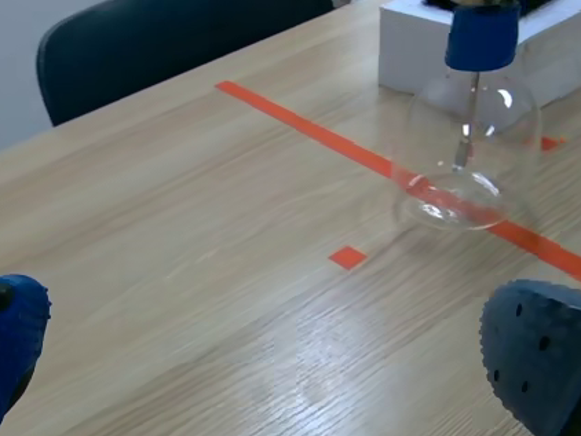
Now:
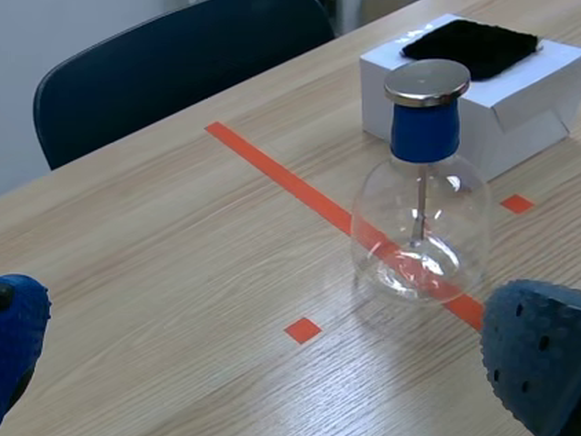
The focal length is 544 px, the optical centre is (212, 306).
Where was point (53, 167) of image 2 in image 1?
[55, 122]
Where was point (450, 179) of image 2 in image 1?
[503, 94]
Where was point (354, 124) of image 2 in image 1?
[370, 79]
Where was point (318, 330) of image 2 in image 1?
[364, 257]
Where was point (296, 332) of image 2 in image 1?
[341, 259]
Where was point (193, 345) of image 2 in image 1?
[233, 275]
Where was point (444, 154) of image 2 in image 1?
[502, 63]
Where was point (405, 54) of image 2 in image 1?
[428, 2]
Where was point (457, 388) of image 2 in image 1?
hidden
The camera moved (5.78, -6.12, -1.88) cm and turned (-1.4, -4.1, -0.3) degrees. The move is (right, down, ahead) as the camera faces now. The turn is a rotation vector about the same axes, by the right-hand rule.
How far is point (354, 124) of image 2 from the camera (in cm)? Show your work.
Same point in image 1: (370, 79)
Lens distortion: small
Without the rotation = (370, 79) rotated by (1.4, 4.1, 0.3) degrees = (416, 58)
Shift in y = 58 - 124 = -66 px
Pixels from centre = 58 - 306 = -248 px
Depth = (focal length × move down - pixels from centre × move ahead) / shift = (544 × (-6.12) - (-248) × (-1.88)) / (-66) = (-3329.28 - 466.24) / (-66) = -3795.52 / (-66) = 57.5 cm
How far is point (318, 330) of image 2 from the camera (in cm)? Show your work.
Same point in image 1: (364, 257)
Lens distortion: small
Without the rotation = (364, 257) rotated by (1.4, 4.1, 0.3) degrees = (408, 243)
Shift in x = 408 - 318 = 90 px
Pixels from centre = 408 - 212 = 196 px
Depth = (focal length × move right - pixels from centre × move ahead) / shift = (544 × 5.78 - 196 × (-1.88)) / 90 = (3144.32 - (-368.48)) / 90 = 3512.8 / 90 = 39.0 cm
